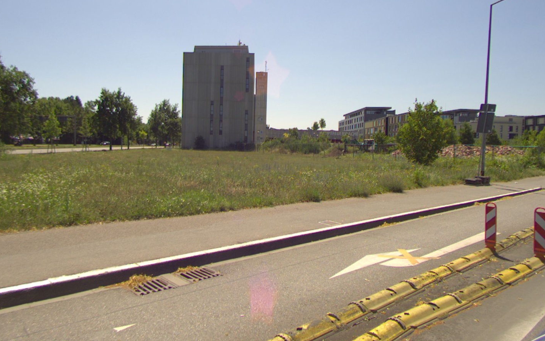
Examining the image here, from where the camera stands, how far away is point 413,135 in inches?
1277

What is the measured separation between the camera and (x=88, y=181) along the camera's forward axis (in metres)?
11.4

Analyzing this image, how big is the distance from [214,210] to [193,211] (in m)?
0.53

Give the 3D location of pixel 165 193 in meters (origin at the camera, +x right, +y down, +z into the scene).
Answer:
(-2.66, 0.56, 9.24)

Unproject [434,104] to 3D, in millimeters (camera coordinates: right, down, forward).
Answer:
(12568, -5003, 30904)

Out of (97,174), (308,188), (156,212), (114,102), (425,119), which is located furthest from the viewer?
(114,102)

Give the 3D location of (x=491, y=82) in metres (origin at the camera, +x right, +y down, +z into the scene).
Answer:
(10.44, -4.10, 19.25)

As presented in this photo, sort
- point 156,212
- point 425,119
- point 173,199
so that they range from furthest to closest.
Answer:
point 425,119
point 173,199
point 156,212

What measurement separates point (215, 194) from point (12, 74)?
117ft

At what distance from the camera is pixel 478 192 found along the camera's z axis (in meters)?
14.1

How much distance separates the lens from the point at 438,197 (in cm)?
1225

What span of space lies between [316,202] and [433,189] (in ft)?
20.2

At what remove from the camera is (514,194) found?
1467 cm

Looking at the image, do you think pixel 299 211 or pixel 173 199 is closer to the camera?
pixel 173 199

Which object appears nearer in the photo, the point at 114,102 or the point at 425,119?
the point at 425,119

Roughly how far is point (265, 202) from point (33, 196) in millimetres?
4980

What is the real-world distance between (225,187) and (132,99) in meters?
70.0

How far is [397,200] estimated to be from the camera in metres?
11.2

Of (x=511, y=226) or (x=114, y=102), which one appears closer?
(x=511, y=226)

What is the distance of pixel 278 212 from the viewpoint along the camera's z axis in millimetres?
8316

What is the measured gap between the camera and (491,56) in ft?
62.5

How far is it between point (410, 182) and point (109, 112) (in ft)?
199

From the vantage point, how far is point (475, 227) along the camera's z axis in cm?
841
